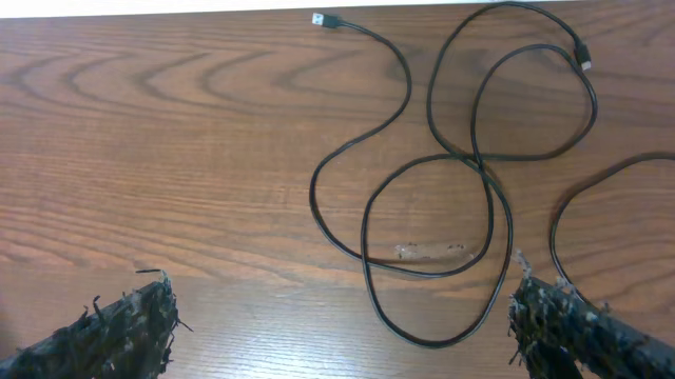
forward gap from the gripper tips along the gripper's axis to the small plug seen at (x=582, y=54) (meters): 0.34
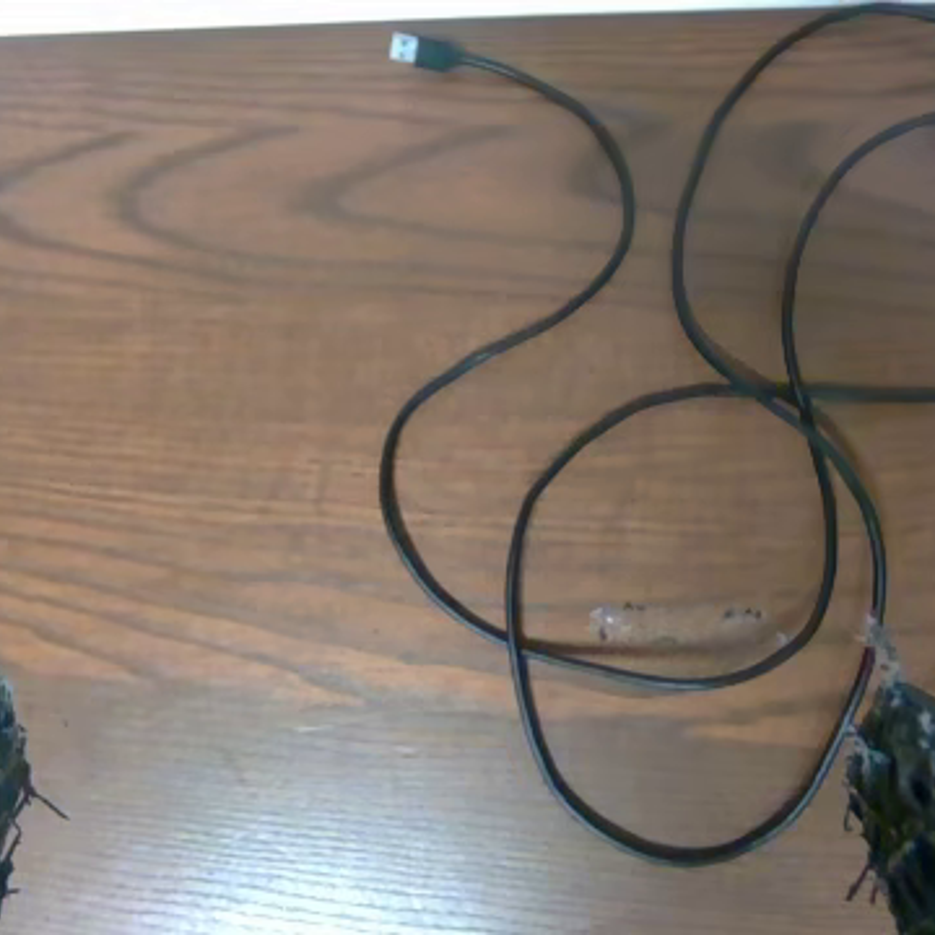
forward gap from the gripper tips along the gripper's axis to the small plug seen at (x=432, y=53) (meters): 0.40
